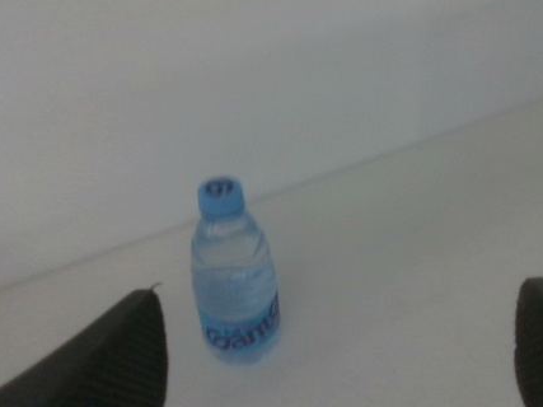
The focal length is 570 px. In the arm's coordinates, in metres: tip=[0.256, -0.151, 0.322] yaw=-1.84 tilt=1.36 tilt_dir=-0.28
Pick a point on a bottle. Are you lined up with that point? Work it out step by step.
Bottle: at (233, 266)
Spot straight below the gripper: below the image
Offset right in the image ≈ -0.066 m
Offset up in the image ≈ 0.223 m
Image right, in the arm's axes = (cos(yaw), sin(yaw)) = (cos(-1.84), sin(-1.84)) = (-0.266, -0.964)
Image up, in the arm's axes = (-sin(yaw), cos(yaw)) = (0.964, -0.266)
Move = offset right × image right + offset up × image up = -0.066 × (-0.266, -0.964) + 0.223 × (0.964, -0.266) = (0.233, 0.004) m
Target = tip + move = (0.256, -0.151) + (0.233, 0.004) = (0.489, -0.147) m
Length of the move = √(0.233² + 0.004²) = 0.233 m
Lined up (within 0.02 m)? 0.233 ≥ 0.02, so no
